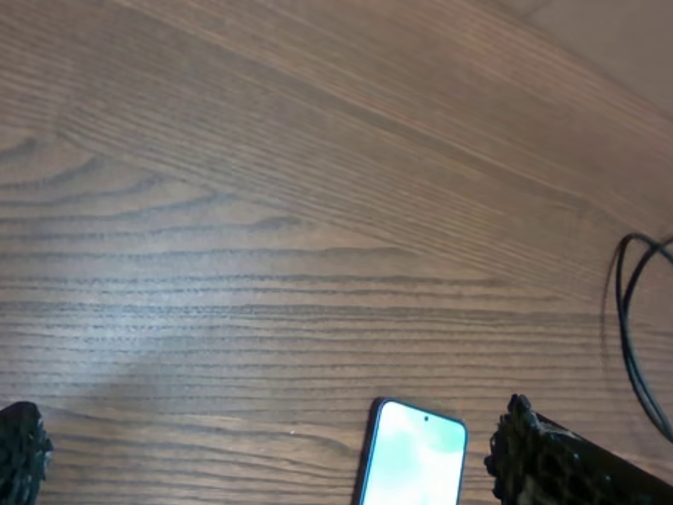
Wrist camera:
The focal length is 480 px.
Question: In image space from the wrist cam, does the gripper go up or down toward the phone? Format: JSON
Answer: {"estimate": "down"}

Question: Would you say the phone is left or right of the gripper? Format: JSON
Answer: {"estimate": "right"}

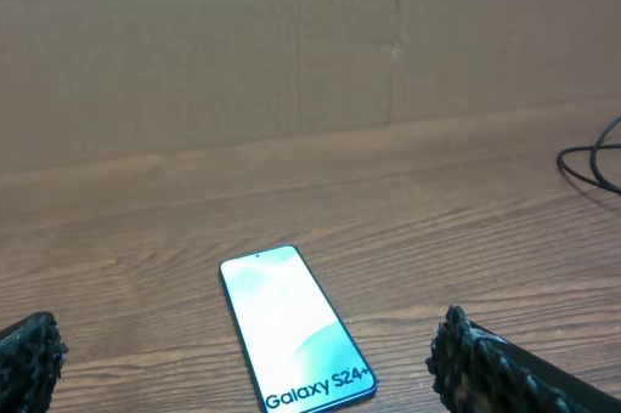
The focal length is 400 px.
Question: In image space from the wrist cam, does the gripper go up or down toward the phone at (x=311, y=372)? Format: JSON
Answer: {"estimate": "down"}

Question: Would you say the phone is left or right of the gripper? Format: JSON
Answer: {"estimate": "right"}

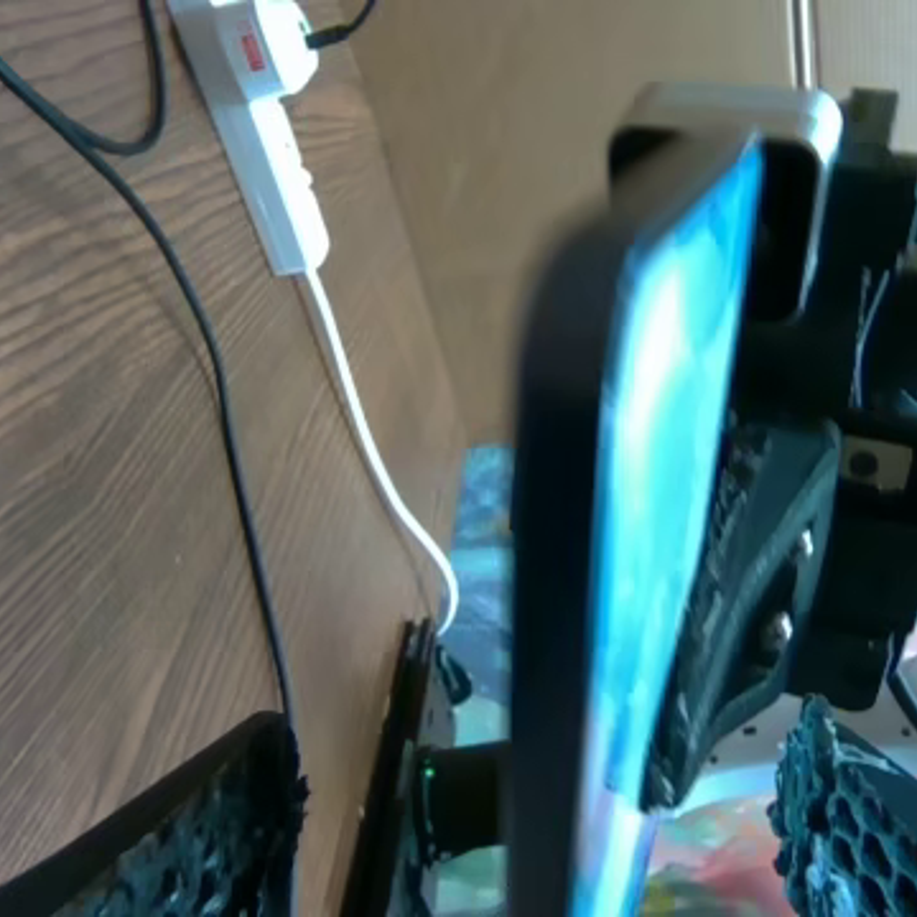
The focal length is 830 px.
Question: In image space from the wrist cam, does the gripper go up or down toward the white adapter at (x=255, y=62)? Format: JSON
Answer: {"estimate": "up"}

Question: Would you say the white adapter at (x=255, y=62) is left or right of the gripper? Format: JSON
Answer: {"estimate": "left"}

